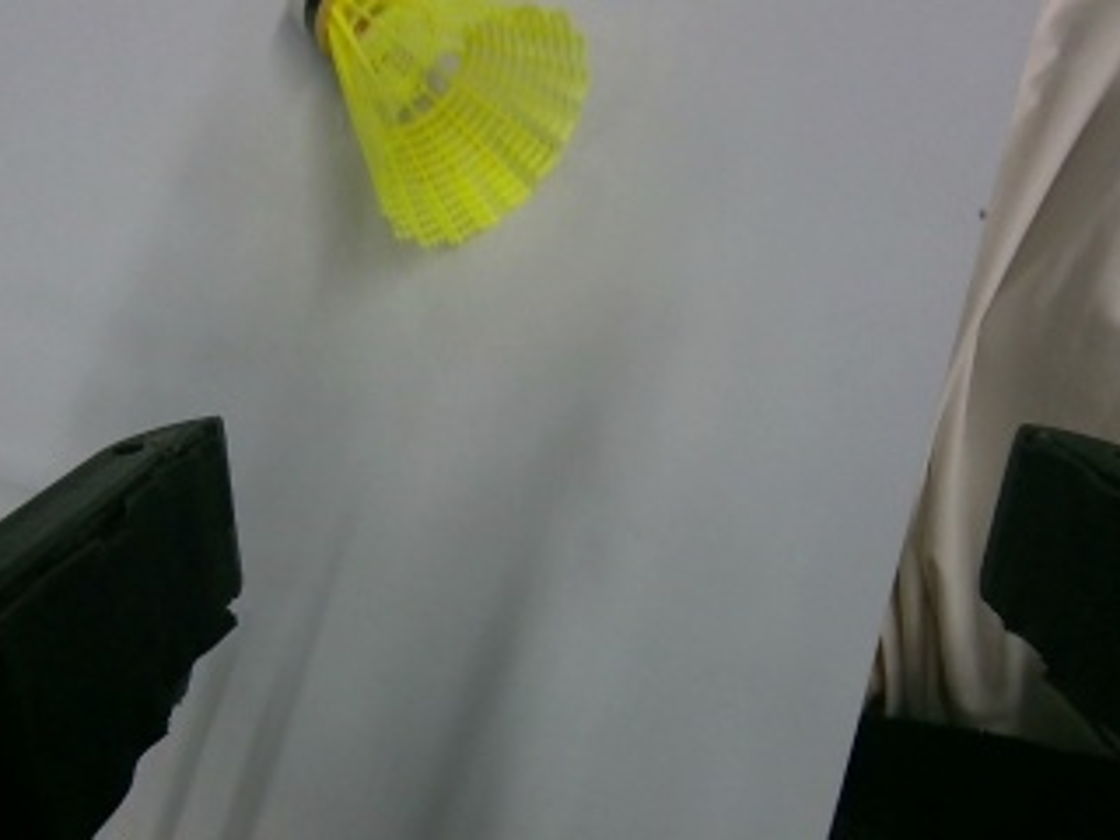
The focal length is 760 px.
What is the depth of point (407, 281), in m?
0.21
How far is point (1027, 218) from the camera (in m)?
0.24
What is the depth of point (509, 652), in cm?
20.4
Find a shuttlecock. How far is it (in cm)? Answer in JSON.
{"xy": [453, 113], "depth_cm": 21.1}
